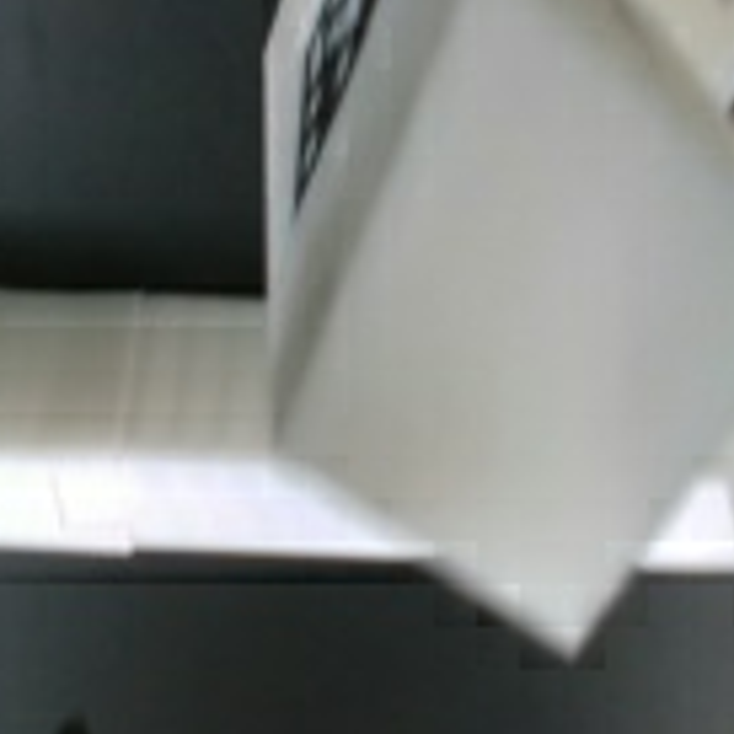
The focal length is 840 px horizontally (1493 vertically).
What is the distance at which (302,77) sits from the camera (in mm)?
102

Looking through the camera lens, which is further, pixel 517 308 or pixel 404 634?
pixel 404 634

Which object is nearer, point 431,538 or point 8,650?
point 431,538

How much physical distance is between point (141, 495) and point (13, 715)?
0.138 m

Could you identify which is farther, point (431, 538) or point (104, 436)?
point (104, 436)

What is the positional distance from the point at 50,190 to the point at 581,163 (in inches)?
6.60

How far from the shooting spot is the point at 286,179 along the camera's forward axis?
0.325 ft

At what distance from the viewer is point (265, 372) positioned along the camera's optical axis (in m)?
0.205

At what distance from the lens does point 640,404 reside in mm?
72

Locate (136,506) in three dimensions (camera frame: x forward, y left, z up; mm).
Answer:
(202, 54, -18)

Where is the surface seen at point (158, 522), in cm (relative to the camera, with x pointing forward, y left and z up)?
(20.4, 5.0, -2.1)

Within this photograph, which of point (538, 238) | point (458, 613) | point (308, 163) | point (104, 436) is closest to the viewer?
point (538, 238)

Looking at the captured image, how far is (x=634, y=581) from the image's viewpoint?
0.260 meters

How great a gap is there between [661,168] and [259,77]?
5.34 inches

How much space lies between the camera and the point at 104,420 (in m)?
0.199

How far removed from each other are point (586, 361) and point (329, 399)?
0.022 m

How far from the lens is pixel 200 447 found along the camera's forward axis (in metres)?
0.196

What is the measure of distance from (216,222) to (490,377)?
0.468 feet

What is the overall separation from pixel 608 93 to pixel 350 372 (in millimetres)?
25

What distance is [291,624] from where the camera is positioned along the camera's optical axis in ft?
0.904

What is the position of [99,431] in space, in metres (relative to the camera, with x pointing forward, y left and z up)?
(0.198, 0.062, -0.008)

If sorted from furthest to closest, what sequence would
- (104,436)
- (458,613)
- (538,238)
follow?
(458,613) > (104,436) > (538,238)

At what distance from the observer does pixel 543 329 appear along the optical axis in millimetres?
69
